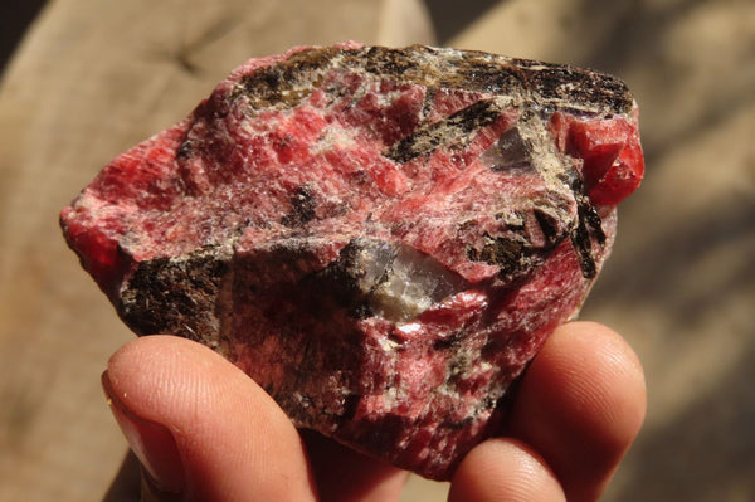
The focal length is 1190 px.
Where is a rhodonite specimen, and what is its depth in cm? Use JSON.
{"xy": [369, 234], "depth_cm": 13.7}
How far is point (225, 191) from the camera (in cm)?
14.7
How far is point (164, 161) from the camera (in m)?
0.15
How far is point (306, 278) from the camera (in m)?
0.14
